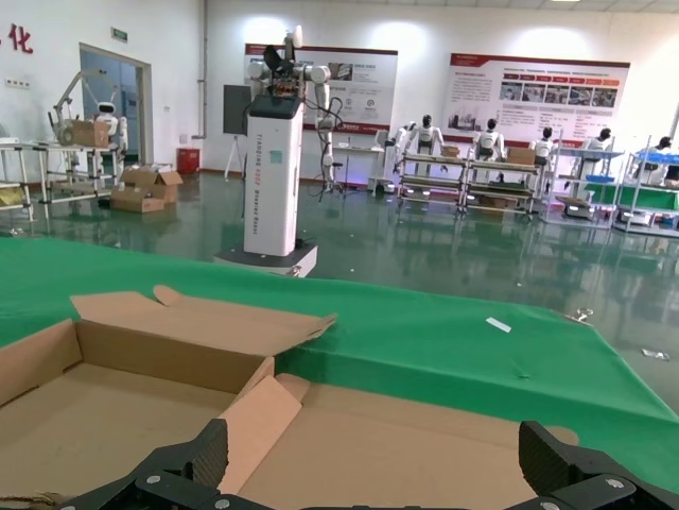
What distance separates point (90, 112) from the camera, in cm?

approximately 532 centimeters

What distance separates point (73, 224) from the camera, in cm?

approximately 397 centimeters

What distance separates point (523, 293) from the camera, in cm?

approximately 309 centimeters

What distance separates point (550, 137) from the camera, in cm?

approximately 598 centimeters

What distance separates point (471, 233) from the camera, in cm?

approximately 476 centimeters

